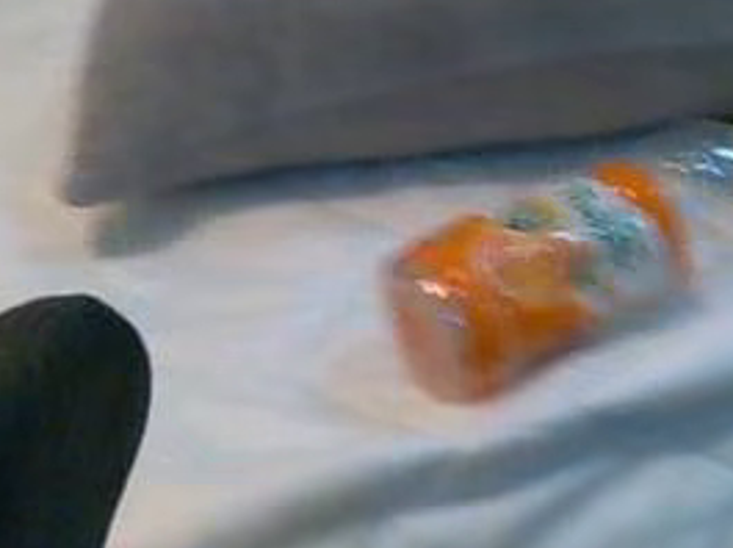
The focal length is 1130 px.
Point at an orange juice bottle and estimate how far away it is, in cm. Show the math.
Position in the image: (513, 286)
Edges: (398, 345), (678, 205)
Apparent size = √((678 - 398)² + (345 - 205)²) = 313 px
Actual size ≈ 10.6 cm
Distance = focal length × actual size / apparent size = 1130 × 10.6 / 313 = 38.3 cm
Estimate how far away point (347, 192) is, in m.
0.488
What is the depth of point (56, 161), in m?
0.559
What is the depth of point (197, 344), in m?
0.426
